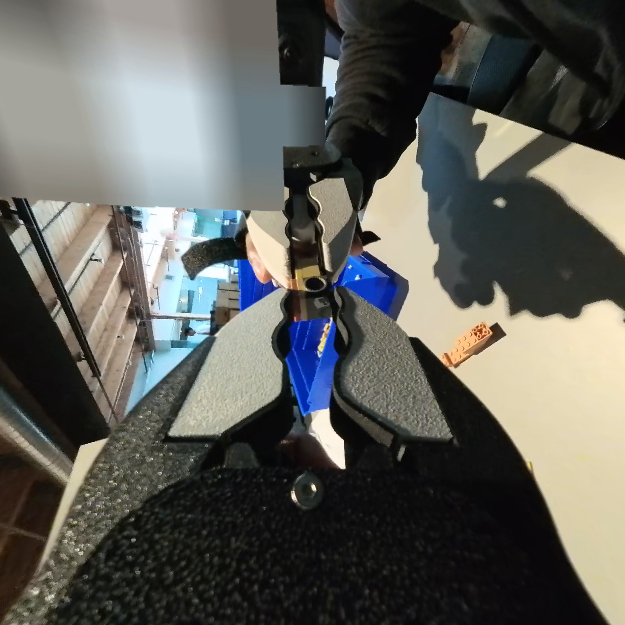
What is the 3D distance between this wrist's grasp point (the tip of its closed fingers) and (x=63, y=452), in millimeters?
4762

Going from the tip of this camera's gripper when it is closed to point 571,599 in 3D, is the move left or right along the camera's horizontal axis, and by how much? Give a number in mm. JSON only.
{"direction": "right", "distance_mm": 41}

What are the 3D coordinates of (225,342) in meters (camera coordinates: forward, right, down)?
(0.090, -0.030, 0.010)

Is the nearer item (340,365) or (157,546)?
(157,546)

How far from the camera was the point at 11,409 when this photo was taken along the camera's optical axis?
7.569 feet

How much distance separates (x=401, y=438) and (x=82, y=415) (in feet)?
15.406

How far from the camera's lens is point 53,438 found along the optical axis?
3.260m

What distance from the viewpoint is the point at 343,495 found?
0.048m

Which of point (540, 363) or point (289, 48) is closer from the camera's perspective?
point (289, 48)

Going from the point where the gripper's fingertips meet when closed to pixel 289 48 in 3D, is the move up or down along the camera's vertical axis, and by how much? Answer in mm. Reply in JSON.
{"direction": "up", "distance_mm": 151}

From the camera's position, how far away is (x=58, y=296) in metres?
3.669

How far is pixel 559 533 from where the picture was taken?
0.702ft

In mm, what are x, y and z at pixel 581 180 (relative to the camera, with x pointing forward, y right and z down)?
(217, 223, -109)

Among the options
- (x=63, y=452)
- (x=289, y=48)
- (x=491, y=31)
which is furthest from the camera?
(x=63, y=452)

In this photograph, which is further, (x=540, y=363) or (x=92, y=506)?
(x=540, y=363)

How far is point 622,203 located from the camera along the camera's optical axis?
0.194m

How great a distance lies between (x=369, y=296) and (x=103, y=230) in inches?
241.62

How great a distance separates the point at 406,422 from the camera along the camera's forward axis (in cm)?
6.5

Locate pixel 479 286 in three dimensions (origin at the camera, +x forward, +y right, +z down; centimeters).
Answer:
(29.3, 18.7, -2.9)

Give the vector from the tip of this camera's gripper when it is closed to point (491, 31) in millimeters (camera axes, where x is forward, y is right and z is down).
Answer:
(83, 154, -231)

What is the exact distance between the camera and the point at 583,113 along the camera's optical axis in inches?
9.22

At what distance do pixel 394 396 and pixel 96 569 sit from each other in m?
0.066

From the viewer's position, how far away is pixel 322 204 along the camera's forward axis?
169mm

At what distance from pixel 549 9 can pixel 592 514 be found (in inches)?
13.88

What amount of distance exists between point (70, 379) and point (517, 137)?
4.056 meters

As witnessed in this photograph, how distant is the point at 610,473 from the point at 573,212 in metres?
0.203

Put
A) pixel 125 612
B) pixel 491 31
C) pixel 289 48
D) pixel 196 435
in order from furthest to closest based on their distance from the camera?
pixel 491 31 → pixel 289 48 → pixel 196 435 → pixel 125 612
